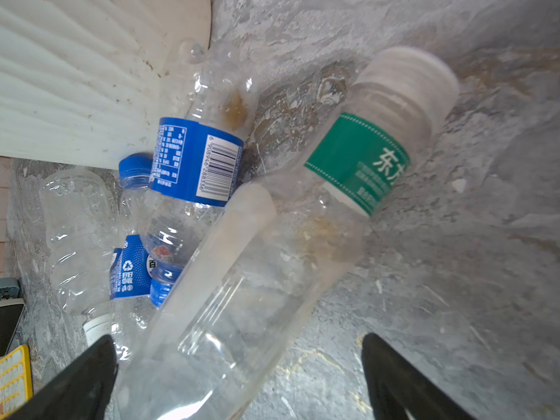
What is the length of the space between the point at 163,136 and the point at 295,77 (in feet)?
0.310

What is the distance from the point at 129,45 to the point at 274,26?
0.328 feet

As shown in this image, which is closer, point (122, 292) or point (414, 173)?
point (414, 173)

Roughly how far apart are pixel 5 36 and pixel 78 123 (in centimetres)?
5.8

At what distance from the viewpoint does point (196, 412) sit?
0.100 meters

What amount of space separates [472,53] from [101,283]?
280 mm

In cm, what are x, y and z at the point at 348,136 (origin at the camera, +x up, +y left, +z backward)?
(2.8, -2.7, -10.8)

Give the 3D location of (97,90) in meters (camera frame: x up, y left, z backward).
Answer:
(0.072, 0.118, -0.142)

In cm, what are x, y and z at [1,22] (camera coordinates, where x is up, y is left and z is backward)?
(8.2, 12.9, -9.4)

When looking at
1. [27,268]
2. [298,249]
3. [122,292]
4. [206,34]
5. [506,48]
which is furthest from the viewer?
[27,268]

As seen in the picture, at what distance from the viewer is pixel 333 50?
6.29 inches

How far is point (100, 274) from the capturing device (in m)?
0.192

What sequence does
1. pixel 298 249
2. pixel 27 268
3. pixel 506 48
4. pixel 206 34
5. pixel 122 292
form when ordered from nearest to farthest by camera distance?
pixel 298 249, pixel 506 48, pixel 122 292, pixel 206 34, pixel 27 268

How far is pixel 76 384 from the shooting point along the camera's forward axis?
0.063 m

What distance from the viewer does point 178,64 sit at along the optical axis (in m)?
0.173

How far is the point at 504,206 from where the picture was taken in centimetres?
12.5

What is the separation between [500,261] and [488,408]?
5.8 cm

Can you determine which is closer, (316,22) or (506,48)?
(506,48)

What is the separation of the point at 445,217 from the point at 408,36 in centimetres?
9.0

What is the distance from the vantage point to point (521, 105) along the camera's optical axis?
12.5 cm

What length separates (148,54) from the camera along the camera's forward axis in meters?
0.155

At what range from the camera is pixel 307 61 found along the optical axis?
16.6 centimetres

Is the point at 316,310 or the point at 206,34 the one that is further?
the point at 206,34
